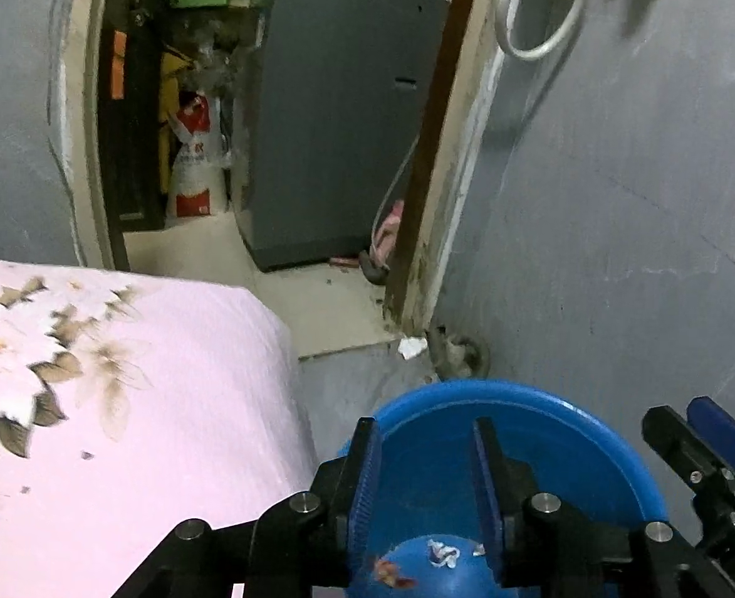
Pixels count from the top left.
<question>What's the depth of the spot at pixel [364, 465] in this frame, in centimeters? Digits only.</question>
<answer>9.3</answer>
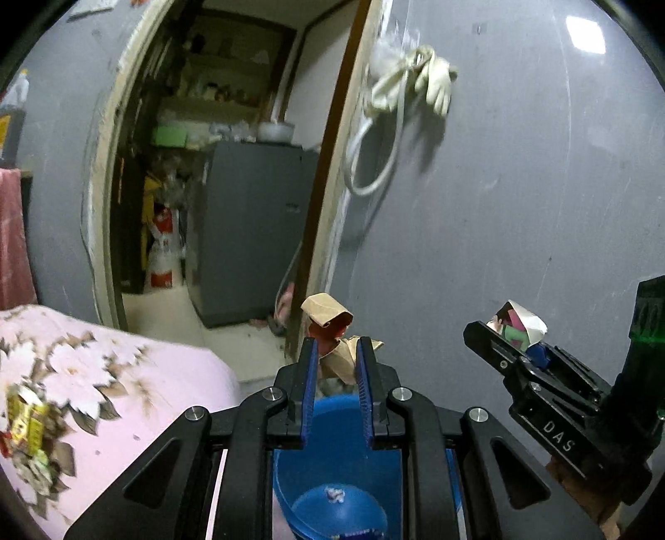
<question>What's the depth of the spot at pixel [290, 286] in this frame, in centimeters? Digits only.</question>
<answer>121.5</answer>
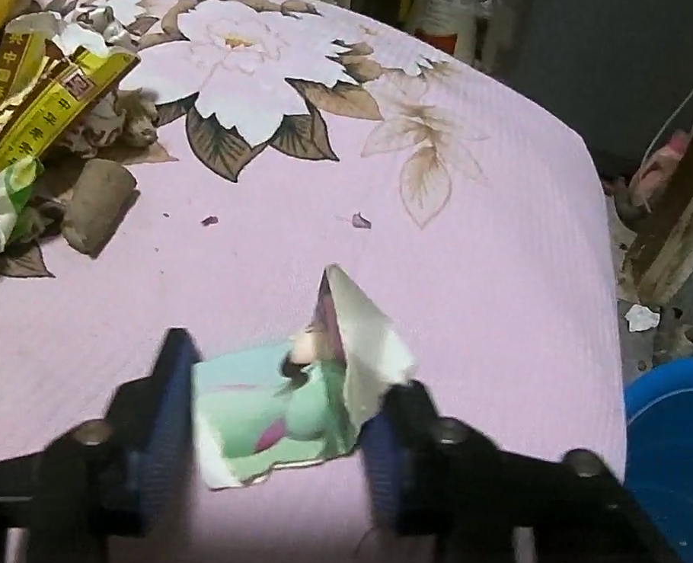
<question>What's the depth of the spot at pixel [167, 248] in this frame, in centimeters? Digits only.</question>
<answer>13.9</answer>
